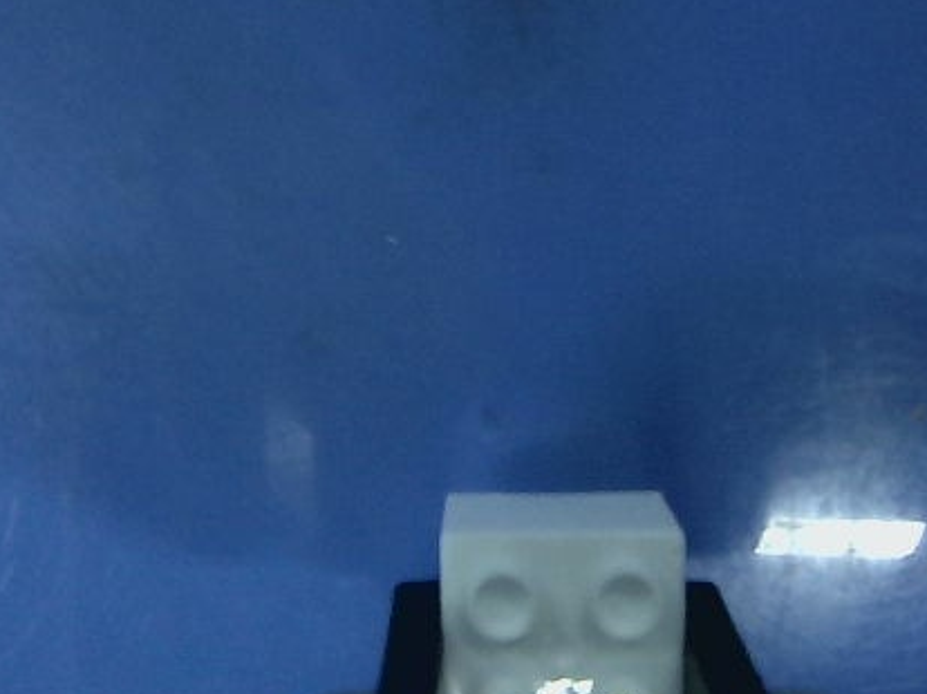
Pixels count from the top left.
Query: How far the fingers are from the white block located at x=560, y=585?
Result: approx 2.5 cm
